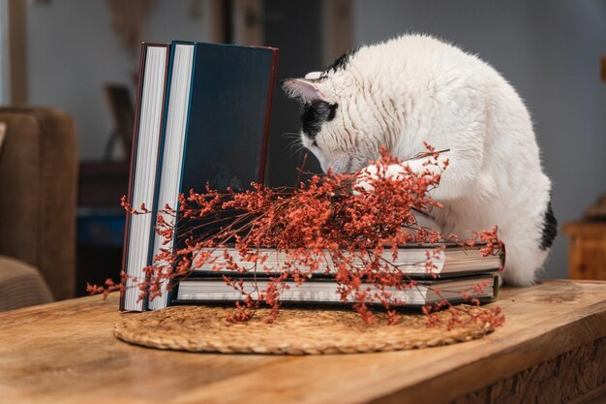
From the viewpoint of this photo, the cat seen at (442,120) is 1.31 m away.
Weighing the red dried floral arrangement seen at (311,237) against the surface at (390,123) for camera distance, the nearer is the red dried floral arrangement seen at (311,237).
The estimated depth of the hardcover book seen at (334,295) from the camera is 1.18 m.
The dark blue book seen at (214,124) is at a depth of 1.29 m.
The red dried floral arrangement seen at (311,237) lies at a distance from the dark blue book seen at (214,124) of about 0.23 m.
